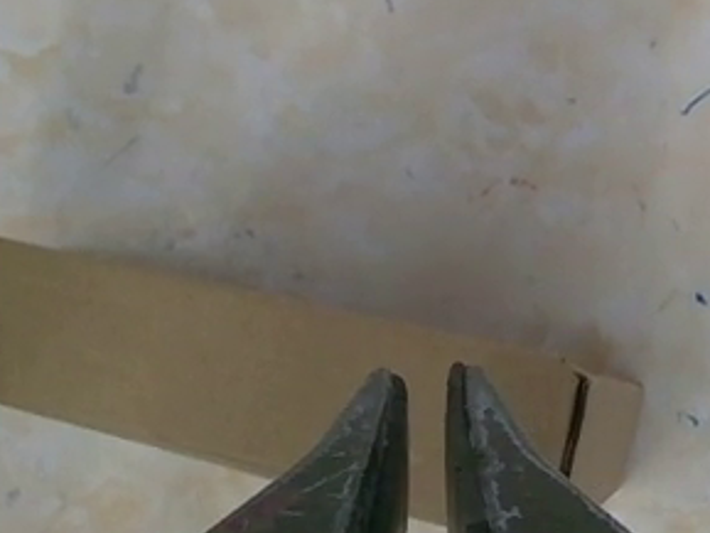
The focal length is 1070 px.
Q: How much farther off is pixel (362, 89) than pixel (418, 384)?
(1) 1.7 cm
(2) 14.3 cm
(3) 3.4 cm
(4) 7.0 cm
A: (2)
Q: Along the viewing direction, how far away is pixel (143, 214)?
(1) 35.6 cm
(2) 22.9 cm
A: (1)
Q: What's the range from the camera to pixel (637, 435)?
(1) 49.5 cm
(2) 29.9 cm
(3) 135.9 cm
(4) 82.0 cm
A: (2)
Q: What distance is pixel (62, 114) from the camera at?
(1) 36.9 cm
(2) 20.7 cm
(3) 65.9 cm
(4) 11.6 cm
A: (1)
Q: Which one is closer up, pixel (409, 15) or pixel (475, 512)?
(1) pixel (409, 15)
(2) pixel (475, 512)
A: (2)
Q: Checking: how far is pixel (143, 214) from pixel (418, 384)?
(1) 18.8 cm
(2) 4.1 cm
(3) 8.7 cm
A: (1)
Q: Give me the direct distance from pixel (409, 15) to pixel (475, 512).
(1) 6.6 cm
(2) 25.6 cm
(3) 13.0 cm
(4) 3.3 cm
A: (2)
